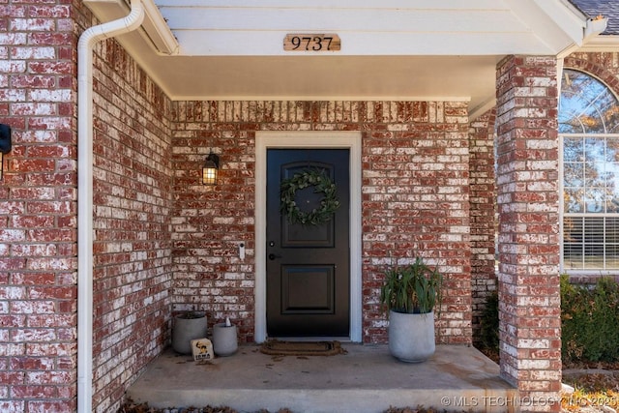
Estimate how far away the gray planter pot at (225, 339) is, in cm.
398.6
